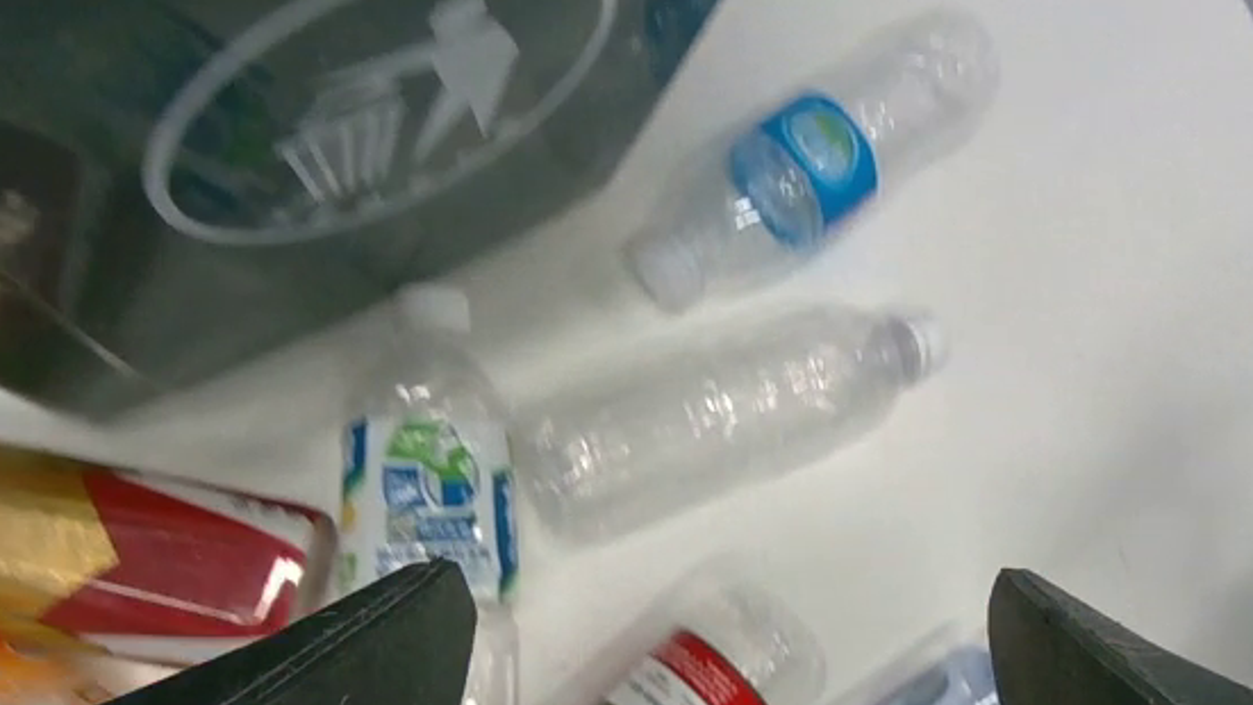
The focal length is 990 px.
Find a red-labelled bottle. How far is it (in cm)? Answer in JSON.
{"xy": [23, 542], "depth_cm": 31.8}
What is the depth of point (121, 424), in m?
0.390
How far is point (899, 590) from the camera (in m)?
0.491
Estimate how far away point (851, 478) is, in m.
0.494
